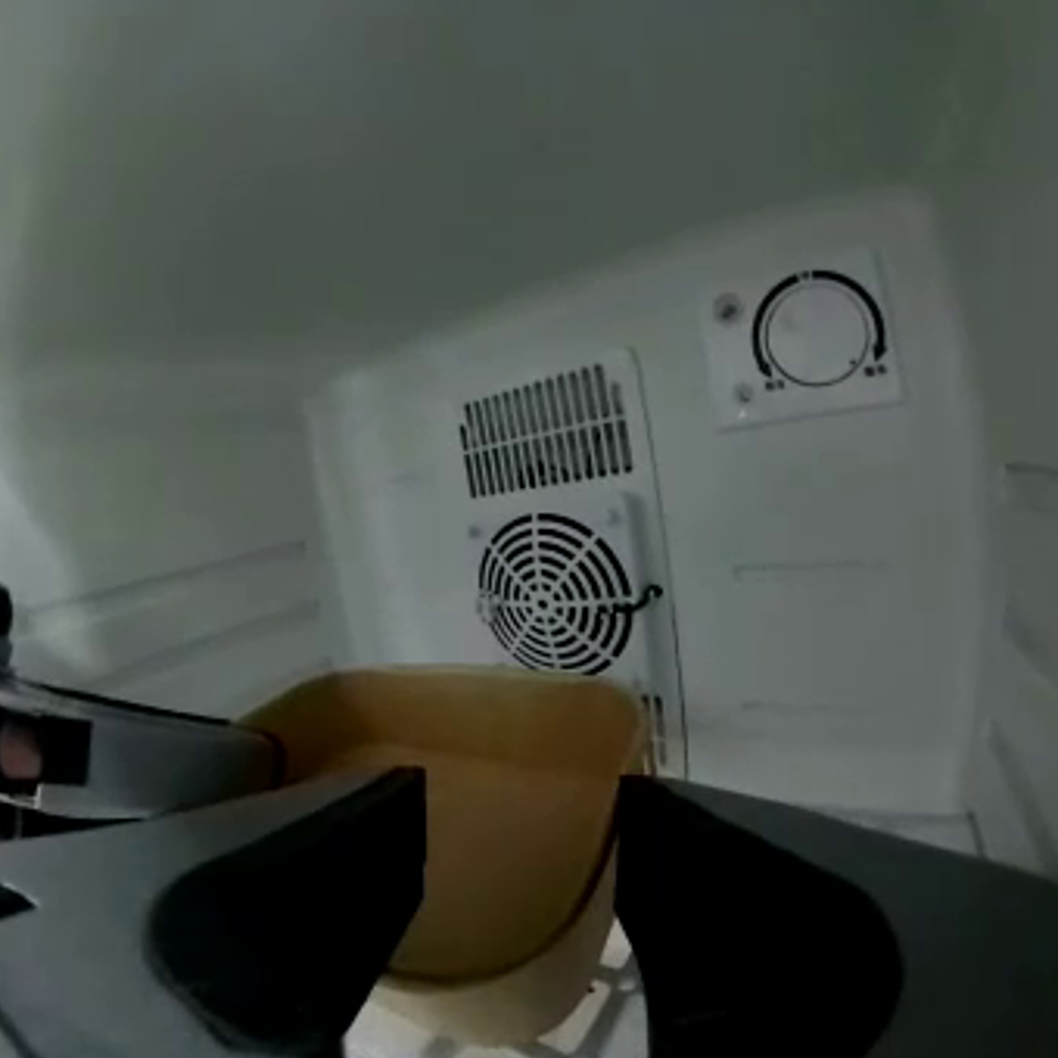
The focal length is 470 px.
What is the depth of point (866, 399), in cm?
13.3
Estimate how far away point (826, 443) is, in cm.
14.4
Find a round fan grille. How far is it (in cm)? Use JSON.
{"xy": [564, 580], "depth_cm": 20.1}
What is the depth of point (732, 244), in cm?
14.4
